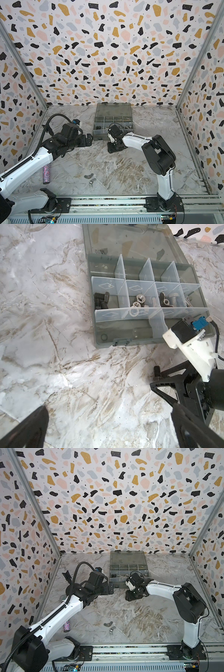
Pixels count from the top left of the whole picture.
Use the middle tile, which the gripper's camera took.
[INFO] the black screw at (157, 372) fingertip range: 22 centimetres.
